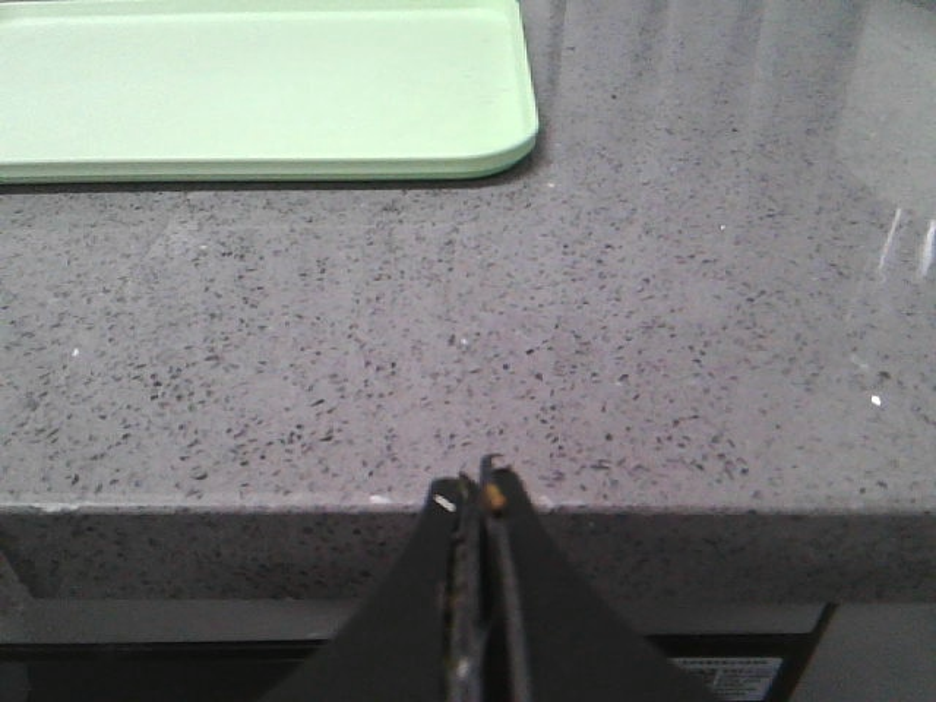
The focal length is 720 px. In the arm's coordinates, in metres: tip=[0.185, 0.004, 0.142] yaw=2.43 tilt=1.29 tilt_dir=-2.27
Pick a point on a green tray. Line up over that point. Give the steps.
Green tray: at (122, 88)
Where the gripper would land: (492, 658)
Gap right in the image ≈ -0.183 m
Gap up in the image ≈ 0.312 m
Image right, in the arm's axes = (cos(yaw), sin(yaw)) = (cos(2.43), sin(2.43)) = (-0.757, 0.653)
Image up, in the arm's axes = (-sin(yaw), cos(yaw)) = (-0.653, -0.757)
Move = gap right · image right + gap up · image up = -0.183 · (-0.757, 0.653) + 0.312 · (-0.653, -0.757) = (-0.065, -0.356) m
New position = tip + move = (0.185, 0.004) + (-0.065, -0.356) = (0.120, -0.352) m
Distance to move = √((-0.065)² + (-0.356)²) = 0.362 m
Lined up already (within 0.02 m)? 0.362 ≥ 0.02, so no
